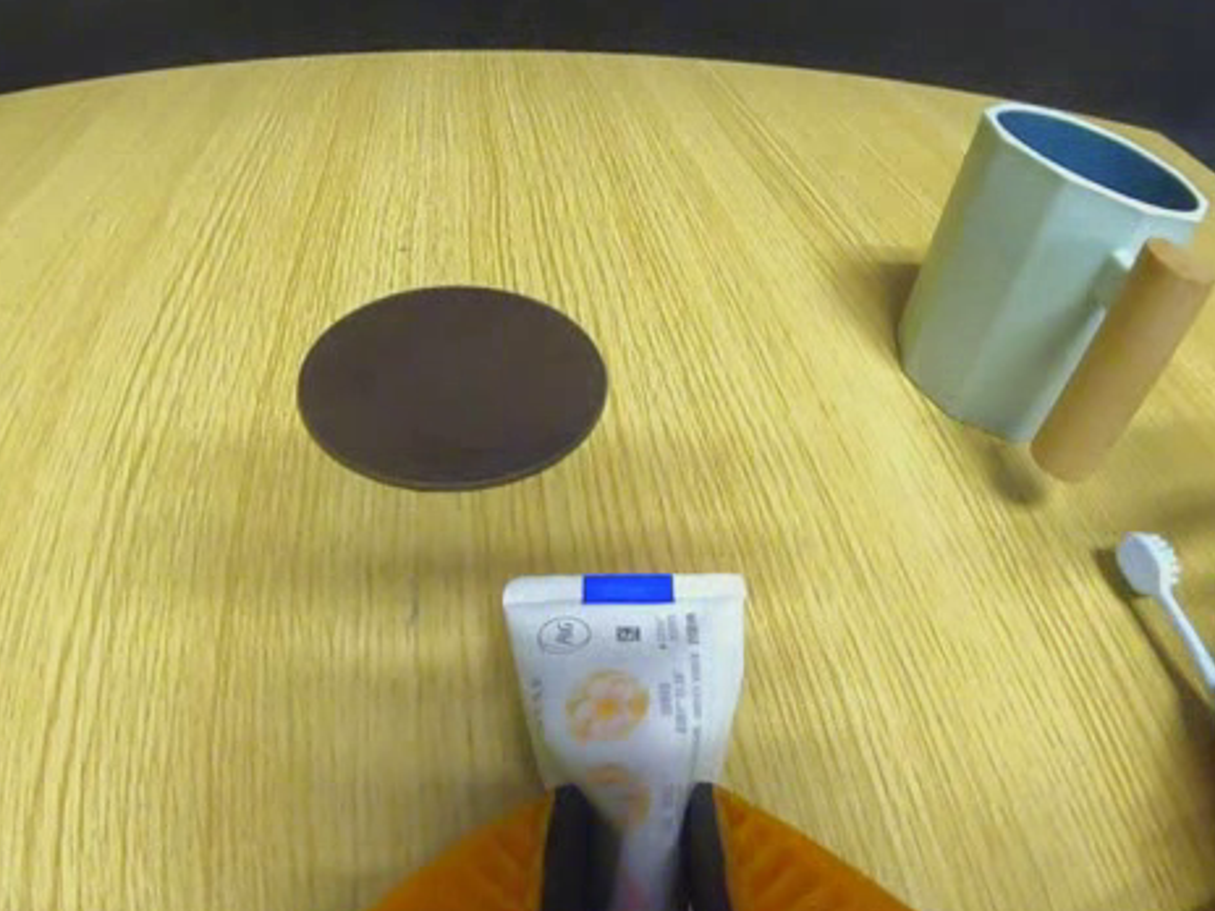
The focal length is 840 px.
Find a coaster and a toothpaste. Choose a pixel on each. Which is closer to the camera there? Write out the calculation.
Coaster: at (451, 386), depth ~ 24.6 cm
Toothpaste: at (629, 702), depth ~ 13.4 cm
Depths: 13.4 < 24.6
Closer to the camera: toothpaste
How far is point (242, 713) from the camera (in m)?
0.17
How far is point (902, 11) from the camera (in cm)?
41.1
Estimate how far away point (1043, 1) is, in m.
0.41
